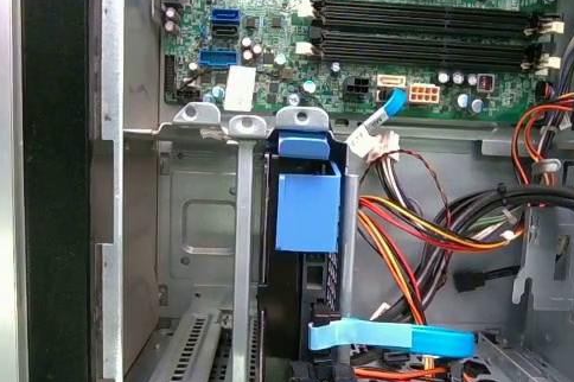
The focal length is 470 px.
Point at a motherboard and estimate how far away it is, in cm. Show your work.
Location: (336, 10)
Opposite edges: (161, 7), (557, 19)
Size in pixels = sqrt((557 - 161)^2 + (19 - 7)^2) = 396 px
Actual size ≈ 23.6 cm
Distance from the camera = focal length * actual size / size in pixels = 470 * 23.6 / 396 = 28.0 cm
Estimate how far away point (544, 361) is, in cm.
29.5
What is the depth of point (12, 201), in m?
0.308
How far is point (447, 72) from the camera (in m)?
0.290
